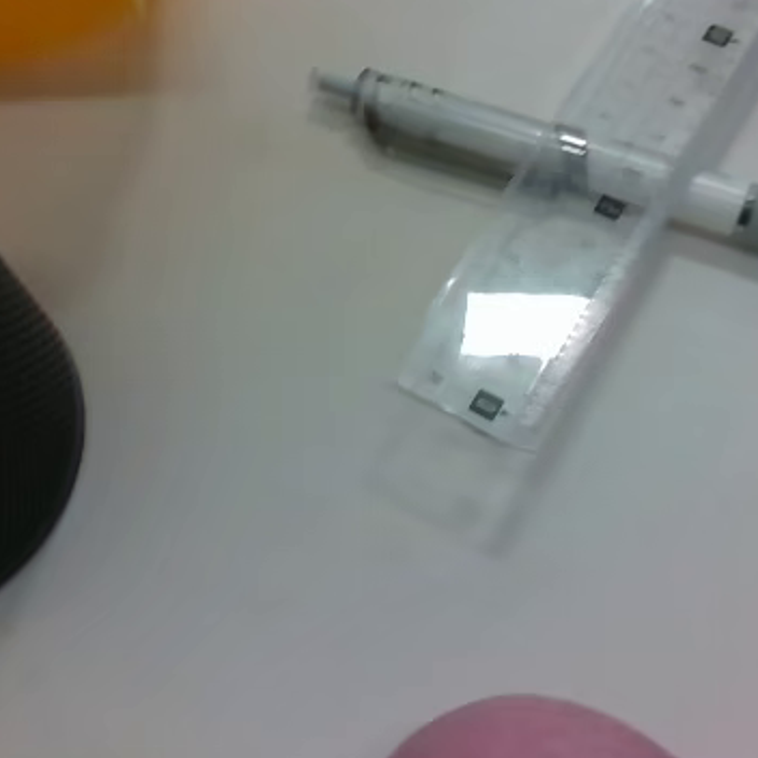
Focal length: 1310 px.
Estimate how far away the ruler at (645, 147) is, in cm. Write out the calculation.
Physical size ≈ 3.0 cm
Edge pixels: (569, 99), (691, 176)
Size in pixels = √((691 - 569)² + (176 - 99)²) = 144 px
Distance = focal length × physical size / size in pixels = 1310 × 3.0 / 144 = 27.3 cm
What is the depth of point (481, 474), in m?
0.26
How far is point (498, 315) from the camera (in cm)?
25.4
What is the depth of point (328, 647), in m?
0.25
